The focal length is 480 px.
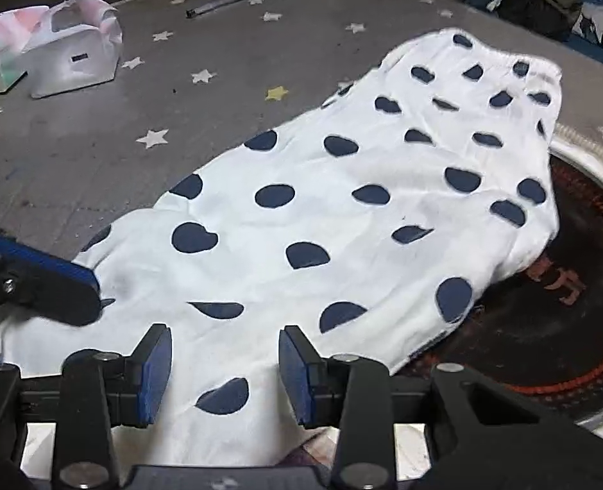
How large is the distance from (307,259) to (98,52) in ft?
0.95

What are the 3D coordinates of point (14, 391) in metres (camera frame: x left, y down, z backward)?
(0.052, 0.028, -0.074)

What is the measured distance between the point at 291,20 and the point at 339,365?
46.6 centimetres

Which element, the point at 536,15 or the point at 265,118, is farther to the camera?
the point at 536,15

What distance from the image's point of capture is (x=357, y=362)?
10.2 centimetres

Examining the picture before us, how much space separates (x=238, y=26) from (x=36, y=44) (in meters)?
0.22

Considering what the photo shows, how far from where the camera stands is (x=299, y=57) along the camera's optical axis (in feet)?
1.37

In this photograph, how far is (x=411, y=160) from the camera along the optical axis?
28.4 centimetres

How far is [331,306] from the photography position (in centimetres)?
21.2

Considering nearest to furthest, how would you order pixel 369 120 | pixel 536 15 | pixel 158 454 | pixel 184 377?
1. pixel 158 454
2. pixel 184 377
3. pixel 369 120
4. pixel 536 15

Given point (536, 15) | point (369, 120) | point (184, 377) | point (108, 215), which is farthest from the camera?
point (536, 15)

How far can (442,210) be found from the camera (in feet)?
0.80

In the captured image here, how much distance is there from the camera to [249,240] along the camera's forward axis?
238 mm

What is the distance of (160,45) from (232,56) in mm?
91

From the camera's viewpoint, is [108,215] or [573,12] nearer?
[108,215]

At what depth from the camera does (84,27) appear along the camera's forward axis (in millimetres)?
357

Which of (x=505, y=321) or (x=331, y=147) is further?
(x=331, y=147)

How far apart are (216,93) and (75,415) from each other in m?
0.34

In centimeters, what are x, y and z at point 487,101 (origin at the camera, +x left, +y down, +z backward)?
(-14.9, -10.9, -34.4)

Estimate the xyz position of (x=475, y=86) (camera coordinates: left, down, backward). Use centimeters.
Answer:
(-14.5, -12.4, -35.7)

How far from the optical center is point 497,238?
22.1cm

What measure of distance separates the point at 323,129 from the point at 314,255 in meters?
0.11

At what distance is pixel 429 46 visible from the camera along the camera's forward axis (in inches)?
14.88
